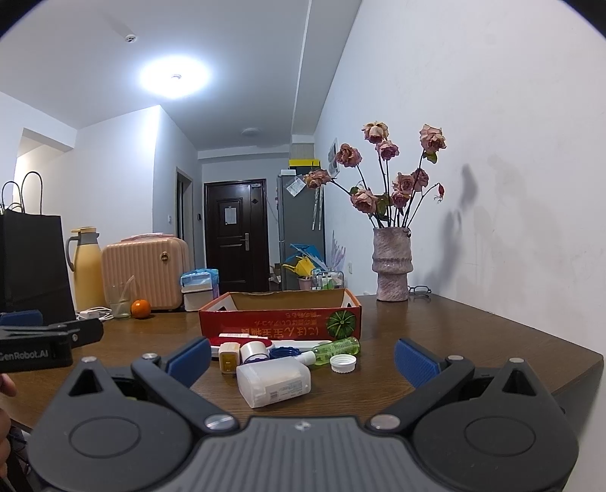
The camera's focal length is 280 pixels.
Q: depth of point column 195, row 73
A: Close to 2.17 m.
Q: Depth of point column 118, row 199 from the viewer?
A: It's 2.69 m away.
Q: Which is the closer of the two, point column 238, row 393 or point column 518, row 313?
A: Closer: point column 238, row 393
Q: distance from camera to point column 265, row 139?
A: Depth: 4.32 m.
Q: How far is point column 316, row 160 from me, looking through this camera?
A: About 3.51 m.
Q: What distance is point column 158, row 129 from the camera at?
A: 2.74 m.
